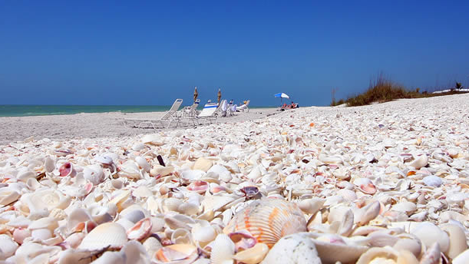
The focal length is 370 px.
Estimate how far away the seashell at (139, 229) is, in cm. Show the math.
Edge pixels: (127, 235), (152, 224)
True size ≈ 2.7 cm
Size in the image = √((152 - 127)² + (235 - 224)²) = 27 px
Distance from the camera = focal length × true size / size in the image = 370 × 2.7 / 27 = 37.0 cm
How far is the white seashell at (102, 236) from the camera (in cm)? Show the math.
Edge pixels: (77, 247), (127, 239)
True size ≈ 4.6 cm
Size in the image = √((127 - 77)² + (247 - 239)²) = 51 px
Distance from the camera = focal length × true size / size in the image = 370 × 4.6 / 51 = 33.4 cm
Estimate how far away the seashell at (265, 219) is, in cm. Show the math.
Edge pixels: (236, 212), (306, 231)
True size ≈ 6.9 cm
Size in the image = √((306 - 236)² + (231 - 212)²) = 73 px
Distance from the camera = focal length × true size / size in the image = 370 × 6.9 / 73 = 35.0 cm
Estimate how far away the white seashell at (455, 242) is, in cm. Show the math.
Edge pixels: (452, 221), (456, 257)
True size ≈ 3.1 cm
Size in the image = √((456 - 452)² + (257 - 221)²) = 36 px
Distance from the camera = focal length × true size / size in the image = 370 × 3.1 / 36 = 31.9 cm
